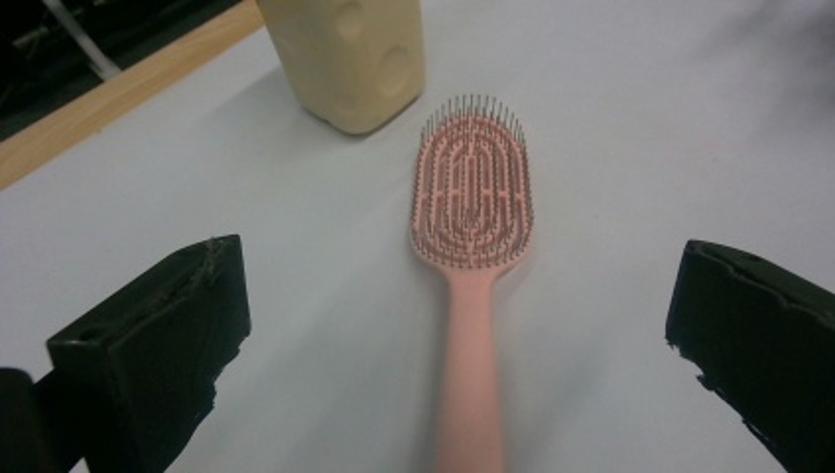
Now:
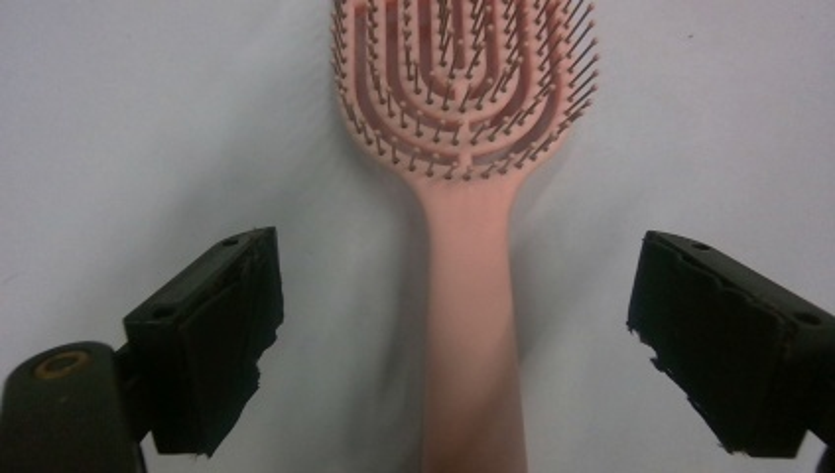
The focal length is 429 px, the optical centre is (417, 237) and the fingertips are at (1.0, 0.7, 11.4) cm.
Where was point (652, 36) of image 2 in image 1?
[575, 217]
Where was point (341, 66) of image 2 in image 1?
[413, 222]
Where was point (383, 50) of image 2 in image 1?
[433, 215]
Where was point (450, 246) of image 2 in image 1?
[459, 297]
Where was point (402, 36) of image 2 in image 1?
[443, 210]
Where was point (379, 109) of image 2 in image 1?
[429, 240]
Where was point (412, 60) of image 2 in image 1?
[447, 220]
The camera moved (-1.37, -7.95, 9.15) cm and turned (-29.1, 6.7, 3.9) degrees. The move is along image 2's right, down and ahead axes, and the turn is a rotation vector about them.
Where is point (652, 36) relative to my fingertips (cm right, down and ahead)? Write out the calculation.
Same point in image 1: (575, 217)
Lens distortion: small
With the camera's turn undone = (575, 217) rotated by (29.1, -6.7, -3.9) degrees = (532, -34)
Shift in x = 532 - 652 = -120 px
Pixels from centre = 532 - 417 = 115 px
Depth = (focal length × move right - pixels from centre × move ahead) / shift = (429 × (-1.37) - 115 × 9.15) / (-120) = (-587.73 - 1052.25) / (-120) = -1639.98 / (-120) = 13.7 cm
Right of the camera = (x - centre x) × depth / focal length = (652 - 417) × 13.7 / 429 = 7.5 cm
Down from the camera = (y - centre y) × depth / focal length = (36 - 237) × 13.7 / 429 = -6.4 cm
From the fingertips = (right, down, depth) - fingertips = (7.5, -6.4, 13.7) - (1.0, 0.7, 11.4) = (6.5, -7.1, 2.3) cm
Between the fingers? no
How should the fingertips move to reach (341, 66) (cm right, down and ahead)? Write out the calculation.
Same point in image 1: (413, 222)
Lens distortion: small
With the camera's turn undone = (413, 222) rotated by (29.1, -6.7, -3.9) degrees = (347, -21)
Shift in y = -21 - 66 = -87 px
Pixels from centre = -21 - 237 = -258 px
Depth = (focal length × move down - pixels from centre × move ahead) / shift = (429 × (-7.95) - (-258) × 9.15) / (-87) = (-3410.55 - (-2360.7)) / (-87) = -1049.85 / (-87) = 12.1 cm
Right of the camera = (x - centre x) × depth / focal length = (341 - 417) × 12.1 / 429 = -2.1 cm
Down from the camera = (y - centre y) × depth / focal length = (66 - 237) × 12.1 / 429 = -4.8 cm
From the fingertips = (right, down, depth) - fingertips = (-2.1, -4.8, 12.1) - (1.0, 0.7, 11.4) = (-3.1, -5.5, 0.7) cm
Between the fingers? no
